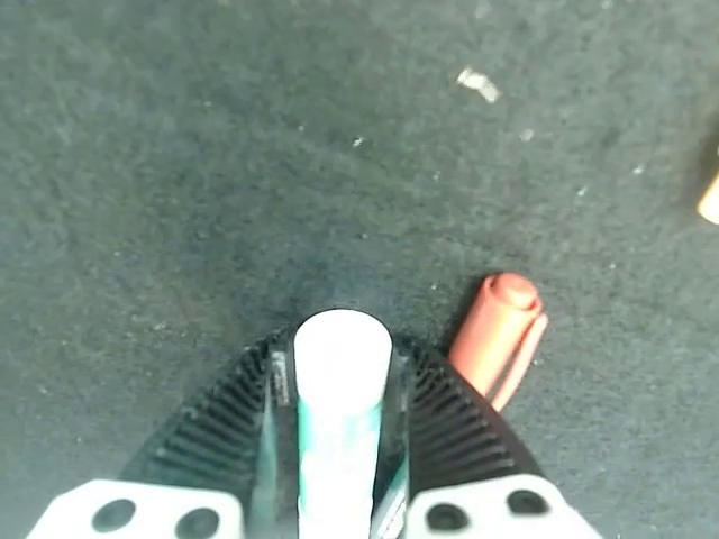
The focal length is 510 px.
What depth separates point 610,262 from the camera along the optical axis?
118mm

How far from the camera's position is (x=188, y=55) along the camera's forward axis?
100mm

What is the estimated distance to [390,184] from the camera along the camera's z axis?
112 mm

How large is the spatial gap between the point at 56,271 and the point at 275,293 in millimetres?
56

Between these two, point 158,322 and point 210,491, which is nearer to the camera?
point 210,491

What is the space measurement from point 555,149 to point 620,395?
73 mm

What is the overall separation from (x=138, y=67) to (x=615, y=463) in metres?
0.161

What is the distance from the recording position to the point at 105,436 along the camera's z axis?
0.165 metres

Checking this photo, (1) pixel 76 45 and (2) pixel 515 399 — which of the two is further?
(2) pixel 515 399

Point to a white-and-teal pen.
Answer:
[343, 338]

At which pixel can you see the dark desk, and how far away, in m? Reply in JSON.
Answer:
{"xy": [170, 147], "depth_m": 0.111}

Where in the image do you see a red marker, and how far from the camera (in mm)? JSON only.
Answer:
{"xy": [497, 335], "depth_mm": 125}

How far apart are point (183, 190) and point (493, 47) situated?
0.073 m

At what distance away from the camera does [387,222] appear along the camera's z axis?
0.117 metres

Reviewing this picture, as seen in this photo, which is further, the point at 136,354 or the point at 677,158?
the point at 136,354

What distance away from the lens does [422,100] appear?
101 mm

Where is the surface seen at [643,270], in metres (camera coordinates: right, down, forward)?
(0.063, 0.000, 0.119)

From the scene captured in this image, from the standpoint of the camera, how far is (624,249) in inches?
4.57

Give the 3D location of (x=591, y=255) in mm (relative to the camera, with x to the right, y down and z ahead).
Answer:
(50, -3, 117)

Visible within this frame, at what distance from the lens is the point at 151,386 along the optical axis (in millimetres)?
152
